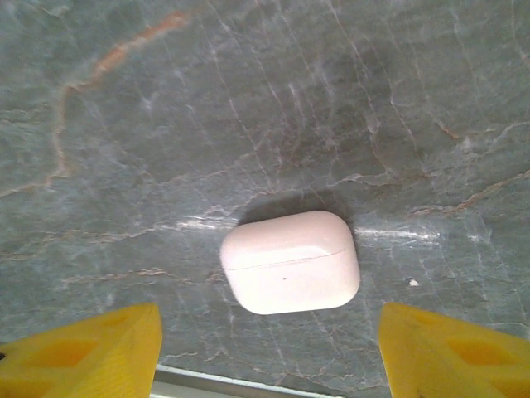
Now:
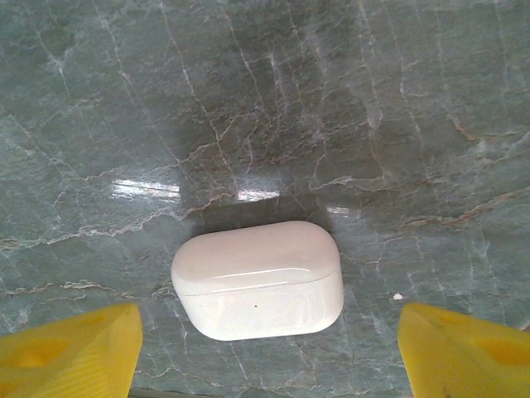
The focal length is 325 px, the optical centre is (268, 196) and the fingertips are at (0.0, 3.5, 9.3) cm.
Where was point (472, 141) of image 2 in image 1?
[457, 139]
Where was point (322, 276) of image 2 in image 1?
[334, 252]
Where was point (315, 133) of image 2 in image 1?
[328, 140]
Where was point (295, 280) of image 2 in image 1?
[313, 256]
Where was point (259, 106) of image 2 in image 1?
[284, 122]
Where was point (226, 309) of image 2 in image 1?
[260, 281]
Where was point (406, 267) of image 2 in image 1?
[417, 254]
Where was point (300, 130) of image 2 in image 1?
[316, 138]
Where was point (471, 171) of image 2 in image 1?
[462, 164]
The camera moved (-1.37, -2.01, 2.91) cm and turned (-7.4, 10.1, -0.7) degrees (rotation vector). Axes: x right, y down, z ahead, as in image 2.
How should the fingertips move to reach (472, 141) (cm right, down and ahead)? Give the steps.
Match in image 1: (457, 139)
Lens distortion: small
With the camera's turn undone = (457, 139) rotated by (7.4, -10.1, 0.7) degrees = (392, 103)
Disparity in x = 392 − 472 = -80 px
Pixels from centre = 392 − 268 = 124 px
Depth = (focal length × move right − pixels from centre × move ahead) / disparity = (325 × (-1.37) − 124 × 2.91) / (-80) = (-445.25 − 360.84) / (-80) = -806.09 / (-80) = 10.1 cm
Right of the camera = (x − centre x) × depth / focal length = (472 − 268) × 10.1 / 325 = 6.3 cm
Down from the camera = (y − centre y) × depth / focal length = (141 − 196) × 10.1 / 325 = -1.7 cm
From the fingertips = (right, down, depth) − fingertips = (6.3, -1.7, 10.1) − (0.0, 3.5, 9.3) = (6.3, -5.2, 0.8) cm
Is that point where the fingertips would close? no
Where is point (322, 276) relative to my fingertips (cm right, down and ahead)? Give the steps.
Match in image 1: (334, 252)
Lens distortion: small
With the camera's turn undone = (334, 252) rotated by (7.4, -10.1, 0.7) degrees = (275, 209)
Disparity in y = 209 − 276 = -67 px
Pixels from centre = 209 − 196 = 13 px
Depth = (focal length × move down − pixels from centre × move ahead) / disparity = (325 × (-2.01) − 13 × 2.91) / (-67) = (-653.25 − 37.83) / (-67) = -691.08 / (-67) = 10.3 cm
Right of the camera = (x − centre x) × depth / focal length = (322 − 268) × 10.3 / 325 = 1.7 cm
Down from the camera = (y − centre y) × depth / focal length = (276 − 196) × 10.3 / 325 = 2.5 cm
From the fingertips = (right, down, depth) − fingertips = (1.7, 2.5, 10.3) − (0.0, 3.5, 9.3) = (1.7, -1.0, 1.0) cm
Is that point where the fingertips would close? maybe
